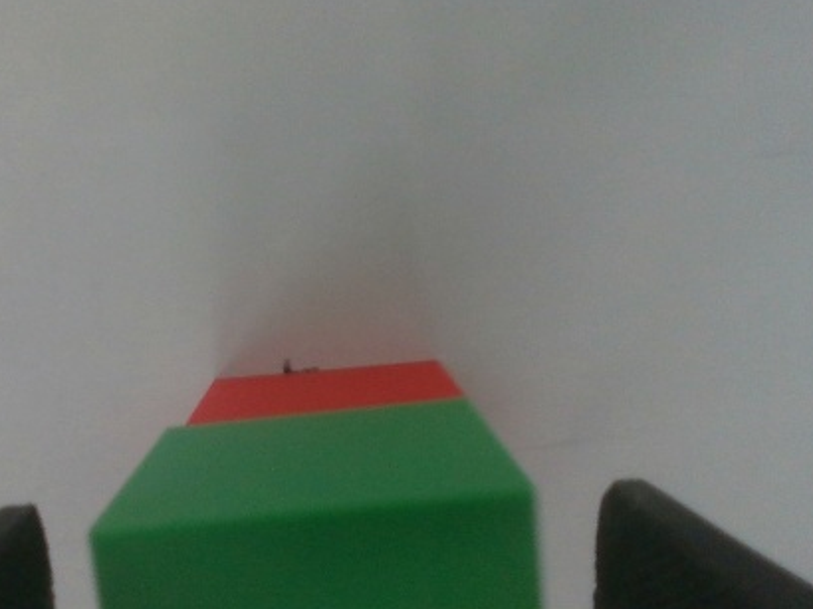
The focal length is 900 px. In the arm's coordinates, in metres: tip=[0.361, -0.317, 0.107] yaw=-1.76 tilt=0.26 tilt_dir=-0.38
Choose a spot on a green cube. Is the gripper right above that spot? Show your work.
Green cube: pixel (324, 552)
Going straight down, the gripper lands at: (333, 566)
Error right in the picture ≈ -0.003 m
Error up in the picture ≈ 0.009 m
Picture right, in the arm's axes = (cos(yaw), sin(yaw)) = (cos(-1.76), sin(-1.76)) = (-0.188, -0.982)
Picture up, in the arm's axes = (-sin(yaw), cos(yaw)) = (0.982, -0.188)
Move = error right × picture right + error up × picture up = -0.003 × (-0.188, -0.982) + 0.009 × (0.982, -0.188) = (0.009, 0.001) m
New position = tip + move = (0.361, -0.317) + (0.009, 0.001) = (0.370, -0.316) m
Length of the move = √(0.009² + 0.001²) = 0.009 m
Lined up (within 0.02 m)? 0.009 < 0.02, so yes
